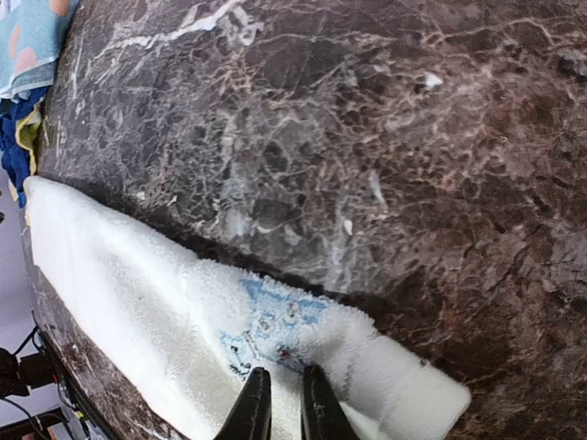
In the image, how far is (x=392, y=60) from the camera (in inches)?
2.82

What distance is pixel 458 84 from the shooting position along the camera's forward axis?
6.3 cm

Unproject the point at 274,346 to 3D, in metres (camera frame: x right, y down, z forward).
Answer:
(-0.003, 0.040, 0.095)

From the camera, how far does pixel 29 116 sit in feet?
0.910

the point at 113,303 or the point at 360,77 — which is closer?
the point at 360,77

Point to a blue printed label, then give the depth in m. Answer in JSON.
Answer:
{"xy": [276, 320], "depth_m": 0.094}

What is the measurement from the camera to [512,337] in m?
0.060

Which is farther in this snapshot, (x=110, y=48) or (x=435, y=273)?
(x=110, y=48)

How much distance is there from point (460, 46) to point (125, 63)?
174mm

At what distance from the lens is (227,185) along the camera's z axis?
110 millimetres

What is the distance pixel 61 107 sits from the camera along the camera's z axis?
0.241m

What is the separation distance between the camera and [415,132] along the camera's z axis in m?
0.071

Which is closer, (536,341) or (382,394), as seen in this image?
(536,341)

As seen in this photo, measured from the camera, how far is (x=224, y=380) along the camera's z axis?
0.377 ft

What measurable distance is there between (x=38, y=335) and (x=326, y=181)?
686 mm

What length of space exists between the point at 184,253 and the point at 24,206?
53.0 cm

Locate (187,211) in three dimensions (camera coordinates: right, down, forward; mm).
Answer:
(-40, -4, 126)

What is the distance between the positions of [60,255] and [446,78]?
0.286m
